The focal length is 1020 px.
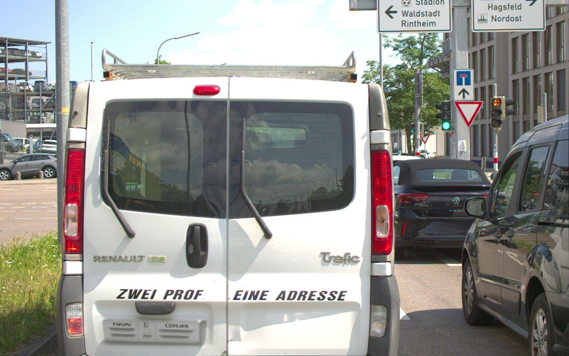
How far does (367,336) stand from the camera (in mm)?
5247

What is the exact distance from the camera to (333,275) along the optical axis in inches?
208

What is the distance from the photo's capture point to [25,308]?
8913 mm

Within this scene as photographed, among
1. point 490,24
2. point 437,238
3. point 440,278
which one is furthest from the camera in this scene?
point 490,24

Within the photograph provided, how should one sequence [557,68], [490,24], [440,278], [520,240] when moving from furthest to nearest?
[557,68]
[490,24]
[440,278]
[520,240]

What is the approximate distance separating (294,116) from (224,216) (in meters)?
0.63

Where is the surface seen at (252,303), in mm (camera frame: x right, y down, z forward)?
(-153, 655, 5199)

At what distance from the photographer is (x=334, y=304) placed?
5.19m

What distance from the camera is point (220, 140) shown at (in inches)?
207

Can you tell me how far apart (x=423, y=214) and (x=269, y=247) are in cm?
963

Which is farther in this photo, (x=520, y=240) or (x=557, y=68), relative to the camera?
(x=557, y=68)

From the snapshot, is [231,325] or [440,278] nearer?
[231,325]

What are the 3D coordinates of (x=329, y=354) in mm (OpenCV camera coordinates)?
(241, 918, 5228)

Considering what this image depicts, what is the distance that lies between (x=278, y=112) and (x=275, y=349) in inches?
47.5

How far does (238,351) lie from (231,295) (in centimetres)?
29

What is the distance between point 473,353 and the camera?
8008 mm

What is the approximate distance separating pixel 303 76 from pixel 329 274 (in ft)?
3.50

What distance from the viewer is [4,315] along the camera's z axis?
837 cm

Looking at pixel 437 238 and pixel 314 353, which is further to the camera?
pixel 437 238

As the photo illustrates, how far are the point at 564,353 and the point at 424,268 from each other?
834 centimetres

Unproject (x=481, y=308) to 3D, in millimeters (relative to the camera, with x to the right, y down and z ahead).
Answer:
(1779, 1191, 9085)

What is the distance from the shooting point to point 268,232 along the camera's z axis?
517 cm

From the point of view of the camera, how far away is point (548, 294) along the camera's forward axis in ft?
22.4
